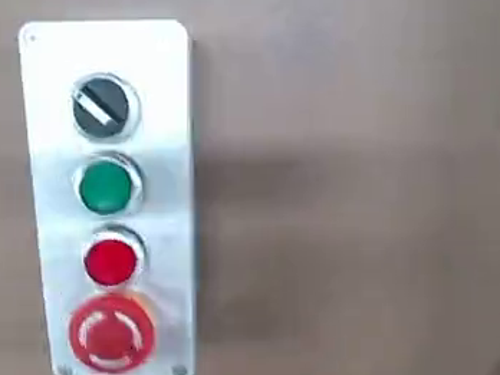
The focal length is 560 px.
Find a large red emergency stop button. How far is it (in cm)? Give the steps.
Pixel: (111, 332)
Edge pixels: (72, 347), (153, 320)
Apparent size = sqrt((153 - 72)^2 + (347 - 320)^2) = 85 px
True size: about 3.8 cm
Depth = focal length * true size / apparent size = 560 * 3.8 / 85 = 25.0 cm
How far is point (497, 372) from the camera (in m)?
0.348
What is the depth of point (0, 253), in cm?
32.9
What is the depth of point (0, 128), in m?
0.308
